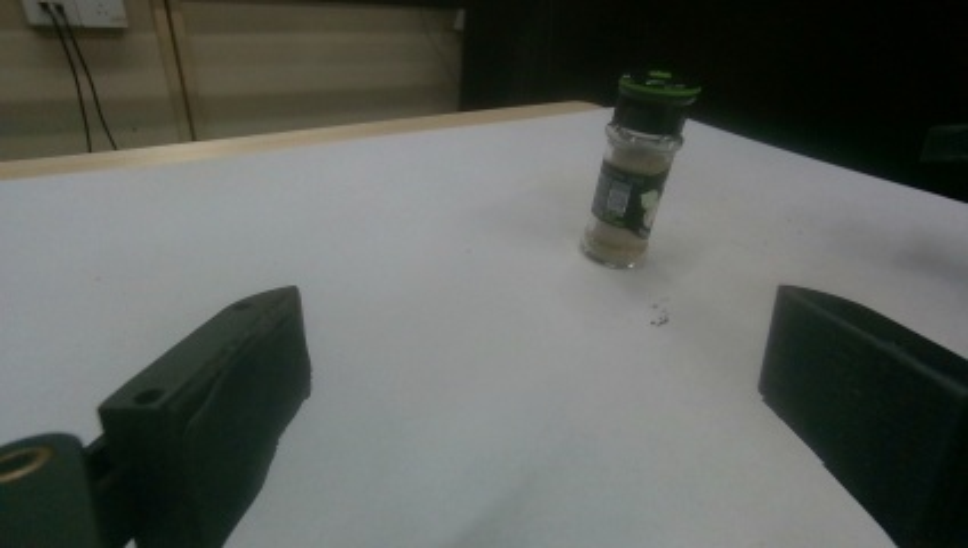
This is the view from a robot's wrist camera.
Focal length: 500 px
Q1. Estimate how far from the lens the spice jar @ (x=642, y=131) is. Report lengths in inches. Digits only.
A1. 10

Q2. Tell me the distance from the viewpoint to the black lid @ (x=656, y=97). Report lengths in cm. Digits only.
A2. 25

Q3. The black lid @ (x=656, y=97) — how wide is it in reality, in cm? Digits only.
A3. 4

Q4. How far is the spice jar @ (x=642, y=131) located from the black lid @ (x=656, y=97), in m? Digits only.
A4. 0.02

